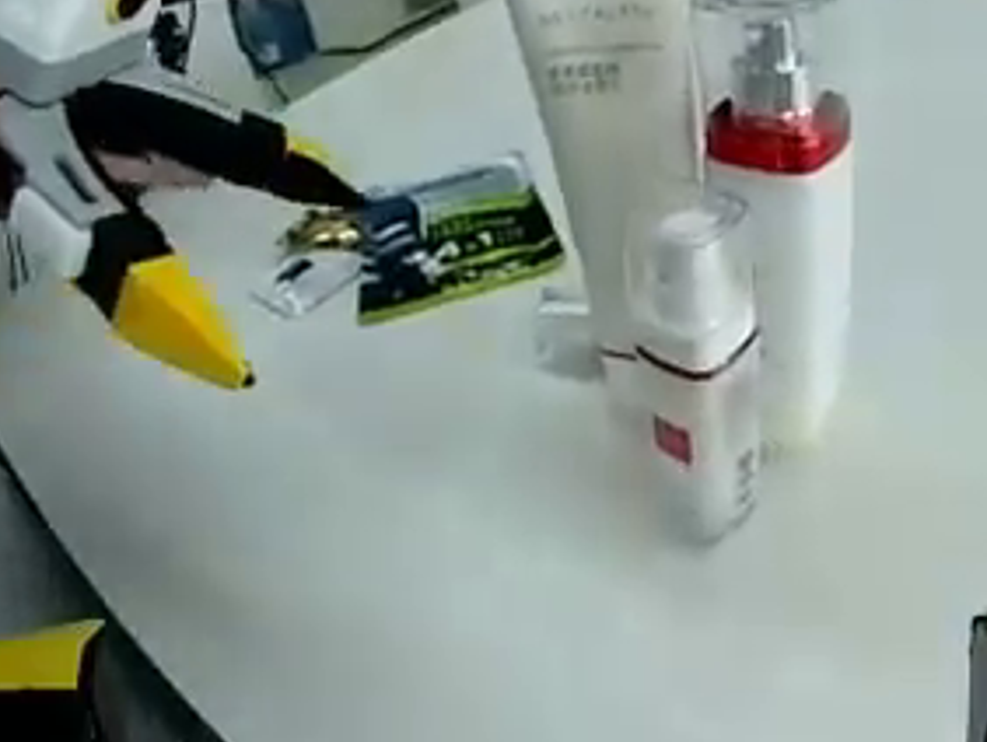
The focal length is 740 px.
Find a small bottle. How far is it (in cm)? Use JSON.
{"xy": [698, 393], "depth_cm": 19.5}
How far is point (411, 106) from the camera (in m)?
0.66
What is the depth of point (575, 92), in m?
0.22
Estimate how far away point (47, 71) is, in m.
0.20
